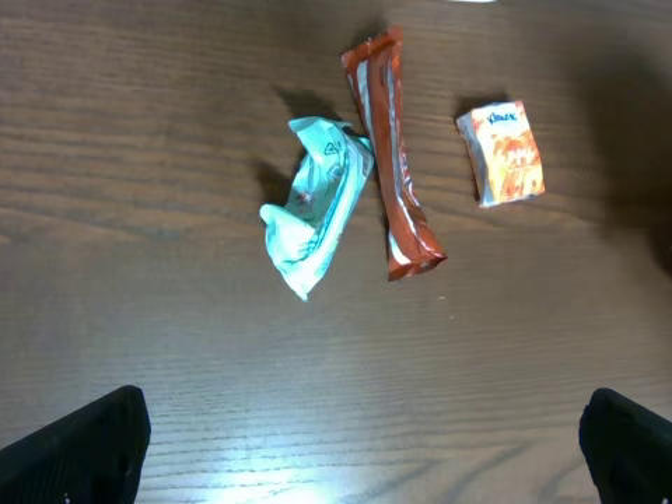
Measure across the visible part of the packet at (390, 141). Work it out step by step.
Actual size ≈ 16.8 cm
Edge pixels: (370, 41), (416, 273)
Size in pixels = √((416 - 370)² + (273 - 41)²) = 237 px
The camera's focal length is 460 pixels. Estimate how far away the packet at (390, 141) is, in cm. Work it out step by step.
Depth = focal length × actual size / size in pixels = 460 × 16.8 / 237 = 32.6 cm
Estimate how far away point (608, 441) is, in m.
0.086
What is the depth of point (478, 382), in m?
0.365
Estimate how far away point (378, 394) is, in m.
0.343
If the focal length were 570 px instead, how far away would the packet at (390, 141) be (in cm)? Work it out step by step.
Depth = focal length × actual size / size in pixels = 570 × 16.8 / 237 = 40.4 cm
